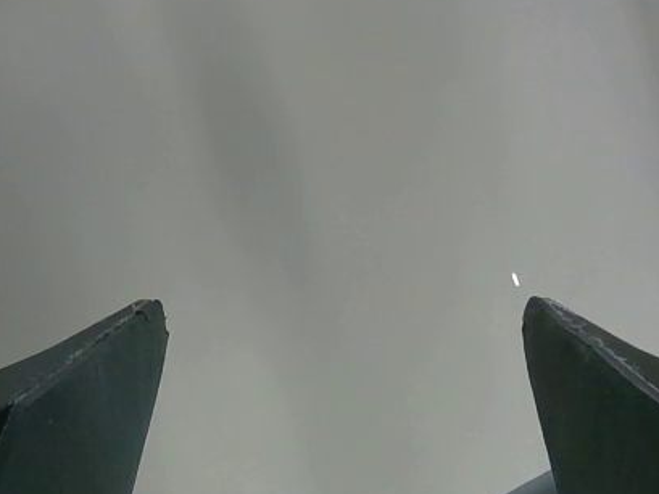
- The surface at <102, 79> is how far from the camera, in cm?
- Approximately 26.7 cm.
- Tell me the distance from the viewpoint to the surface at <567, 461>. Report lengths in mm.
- About 119 mm from the camera.
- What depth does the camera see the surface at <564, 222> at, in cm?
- Depth: 35.7 cm.
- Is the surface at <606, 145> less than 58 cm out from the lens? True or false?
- true
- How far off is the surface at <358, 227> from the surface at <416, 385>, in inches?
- Looks like 3.6 in.
